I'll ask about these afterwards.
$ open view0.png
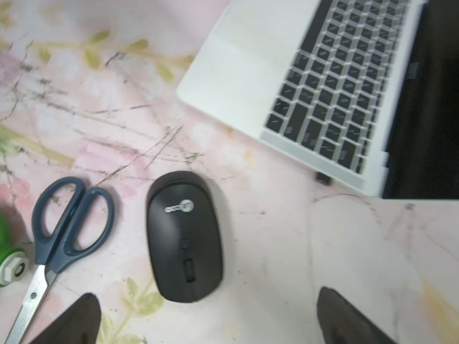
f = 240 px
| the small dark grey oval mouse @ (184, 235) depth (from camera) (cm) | 18.3 |
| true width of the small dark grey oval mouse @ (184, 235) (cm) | 5.7 |
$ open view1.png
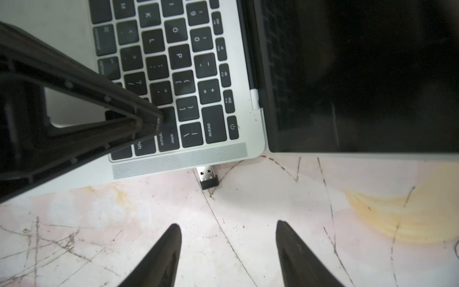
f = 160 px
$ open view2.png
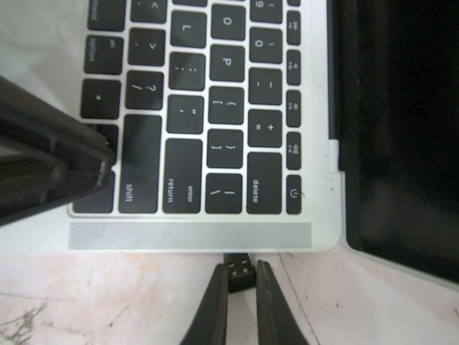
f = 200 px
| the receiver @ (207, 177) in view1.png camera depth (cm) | 12.8 |
